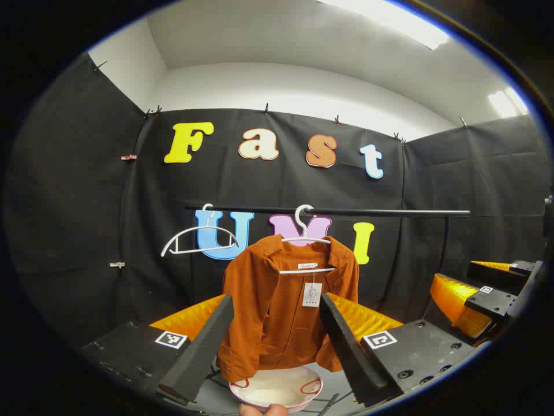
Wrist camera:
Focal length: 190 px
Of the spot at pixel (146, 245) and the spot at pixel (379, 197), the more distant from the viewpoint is the spot at pixel (379, 197).
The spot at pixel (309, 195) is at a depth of 1.039 m.
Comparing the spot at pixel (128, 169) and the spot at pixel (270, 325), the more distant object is the spot at pixel (128, 169).
